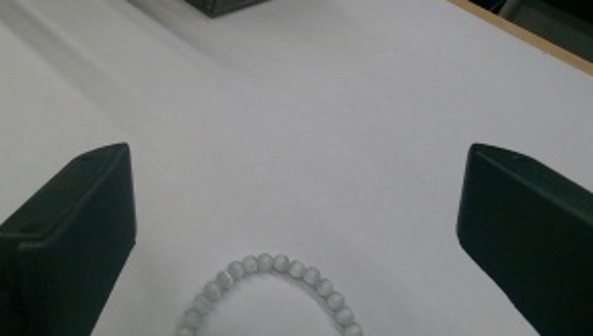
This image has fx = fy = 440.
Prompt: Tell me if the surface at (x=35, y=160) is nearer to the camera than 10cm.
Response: no

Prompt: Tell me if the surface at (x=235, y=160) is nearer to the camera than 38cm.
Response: yes

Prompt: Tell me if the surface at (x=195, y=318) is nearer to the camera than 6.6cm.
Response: no

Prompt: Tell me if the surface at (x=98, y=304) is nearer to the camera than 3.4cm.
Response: no

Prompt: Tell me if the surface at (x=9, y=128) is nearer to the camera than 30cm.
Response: yes

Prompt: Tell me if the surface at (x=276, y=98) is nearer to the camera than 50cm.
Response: yes

